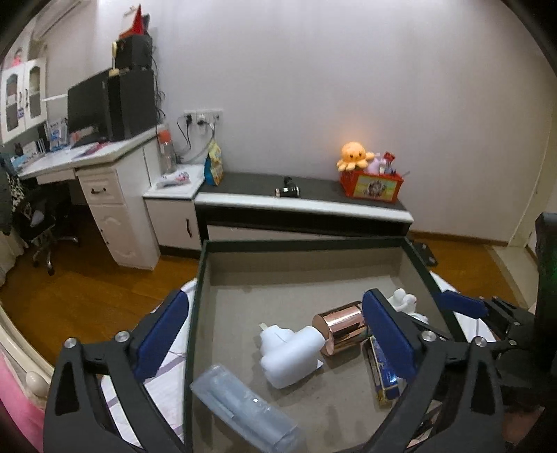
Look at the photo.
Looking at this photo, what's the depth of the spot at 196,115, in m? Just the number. 1.064
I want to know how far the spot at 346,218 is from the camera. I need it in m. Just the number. 1.038
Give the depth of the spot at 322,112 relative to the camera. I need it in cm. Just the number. 104.7
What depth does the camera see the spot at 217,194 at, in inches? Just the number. 41.2
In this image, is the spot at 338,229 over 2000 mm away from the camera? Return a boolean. false
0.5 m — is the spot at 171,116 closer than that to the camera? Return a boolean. false
